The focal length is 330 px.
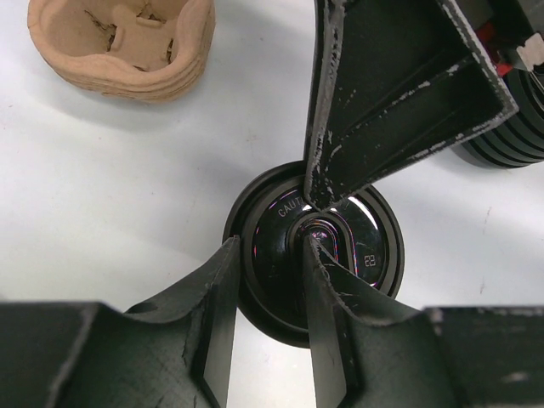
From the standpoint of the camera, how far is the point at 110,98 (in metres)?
0.261

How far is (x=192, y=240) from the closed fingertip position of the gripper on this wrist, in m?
0.116

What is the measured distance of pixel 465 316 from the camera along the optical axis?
0.034 m

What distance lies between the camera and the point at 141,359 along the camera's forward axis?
0.161ft

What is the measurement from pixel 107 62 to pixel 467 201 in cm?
28.4

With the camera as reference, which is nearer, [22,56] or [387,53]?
[387,53]

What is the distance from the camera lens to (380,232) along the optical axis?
0.509ft

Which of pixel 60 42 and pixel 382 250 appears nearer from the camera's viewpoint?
pixel 382 250

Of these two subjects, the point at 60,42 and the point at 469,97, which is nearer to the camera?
the point at 469,97

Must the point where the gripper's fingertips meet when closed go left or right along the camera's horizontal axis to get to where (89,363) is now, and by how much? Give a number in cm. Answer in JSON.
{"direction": "left", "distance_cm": 1.8}

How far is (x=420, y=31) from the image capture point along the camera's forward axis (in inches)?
4.08

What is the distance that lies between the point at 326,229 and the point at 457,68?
0.263 ft

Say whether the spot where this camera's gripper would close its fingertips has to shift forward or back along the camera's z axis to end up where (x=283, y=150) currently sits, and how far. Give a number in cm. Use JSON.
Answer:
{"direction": "forward", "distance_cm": 11.8}

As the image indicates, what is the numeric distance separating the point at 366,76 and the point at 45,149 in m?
0.247

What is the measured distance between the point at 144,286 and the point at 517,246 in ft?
0.969

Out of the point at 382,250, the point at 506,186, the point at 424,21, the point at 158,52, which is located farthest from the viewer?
the point at 506,186

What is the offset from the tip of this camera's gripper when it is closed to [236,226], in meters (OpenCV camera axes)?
(-0.016, -0.008, 0.006)

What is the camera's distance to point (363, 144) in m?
0.127

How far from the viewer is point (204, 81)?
0.889 ft

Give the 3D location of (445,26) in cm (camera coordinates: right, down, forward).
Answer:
(5.2, -5.5, 10.0)

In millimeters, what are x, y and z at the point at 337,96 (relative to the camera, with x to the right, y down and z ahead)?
(22, -39, 117)

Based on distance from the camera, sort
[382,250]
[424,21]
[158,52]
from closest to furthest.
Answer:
[424,21], [382,250], [158,52]

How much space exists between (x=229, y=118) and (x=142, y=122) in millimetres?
69

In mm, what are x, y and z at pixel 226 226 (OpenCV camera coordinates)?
(-23, 9, 157)

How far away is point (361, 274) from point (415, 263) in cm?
13.1

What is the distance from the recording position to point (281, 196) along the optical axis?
0.500ft

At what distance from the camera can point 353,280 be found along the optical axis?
0.312 ft
